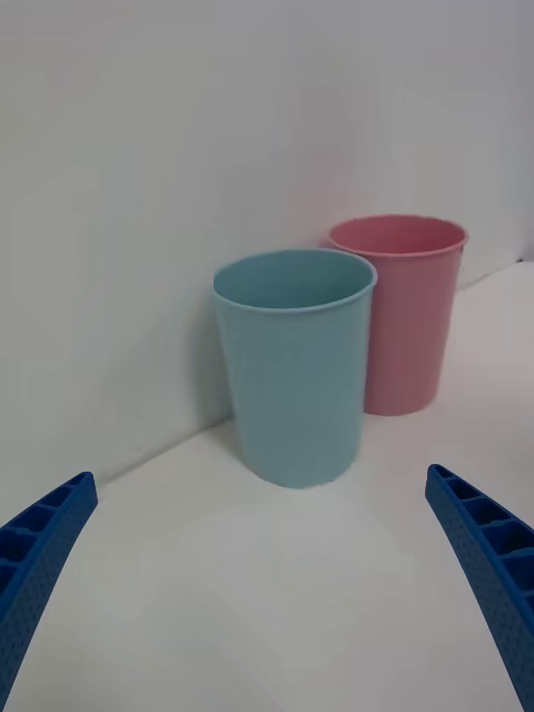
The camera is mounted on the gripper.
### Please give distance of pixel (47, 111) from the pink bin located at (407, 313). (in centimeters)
39.7 cm

